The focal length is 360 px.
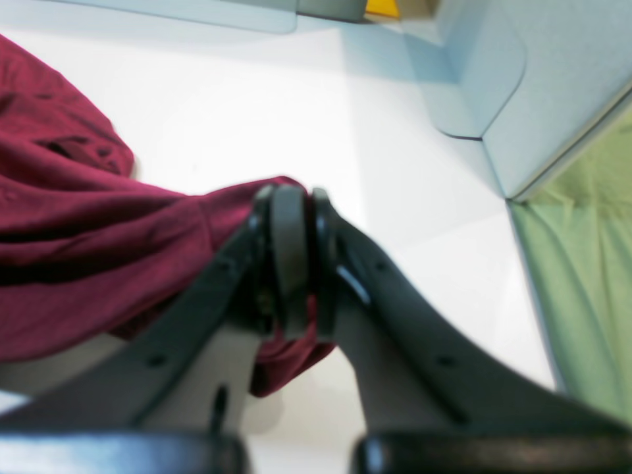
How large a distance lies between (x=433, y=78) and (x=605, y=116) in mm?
258

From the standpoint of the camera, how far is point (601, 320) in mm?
348

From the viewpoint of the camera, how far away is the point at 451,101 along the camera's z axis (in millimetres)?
499

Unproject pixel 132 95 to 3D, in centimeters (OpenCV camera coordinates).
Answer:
(-20.4, -15.7, 39.3)

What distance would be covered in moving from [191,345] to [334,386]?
0.238 m

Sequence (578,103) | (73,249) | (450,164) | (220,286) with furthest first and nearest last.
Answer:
(450,164) > (578,103) > (73,249) > (220,286)

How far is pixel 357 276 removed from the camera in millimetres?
82

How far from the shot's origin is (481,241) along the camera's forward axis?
1.259 ft

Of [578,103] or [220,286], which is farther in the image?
[578,103]

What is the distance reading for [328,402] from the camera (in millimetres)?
269

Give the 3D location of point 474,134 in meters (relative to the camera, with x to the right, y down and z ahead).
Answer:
(0.203, -0.131, 0.470)

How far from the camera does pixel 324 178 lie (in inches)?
15.20

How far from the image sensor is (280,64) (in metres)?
0.477

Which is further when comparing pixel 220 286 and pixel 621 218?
pixel 621 218

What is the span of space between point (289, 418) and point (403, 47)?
1.774 ft

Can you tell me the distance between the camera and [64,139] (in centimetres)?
30.8

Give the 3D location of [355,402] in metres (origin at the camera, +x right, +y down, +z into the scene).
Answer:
(0.030, 0.125, 0.273)

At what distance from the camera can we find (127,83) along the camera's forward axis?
40.1 centimetres

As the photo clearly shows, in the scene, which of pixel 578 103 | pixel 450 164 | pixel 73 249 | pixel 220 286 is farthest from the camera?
pixel 450 164

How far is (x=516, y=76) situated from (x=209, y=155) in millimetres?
346

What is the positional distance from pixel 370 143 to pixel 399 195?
7.8cm

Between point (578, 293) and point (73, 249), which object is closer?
point (73, 249)

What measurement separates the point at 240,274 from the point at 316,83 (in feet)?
1.445
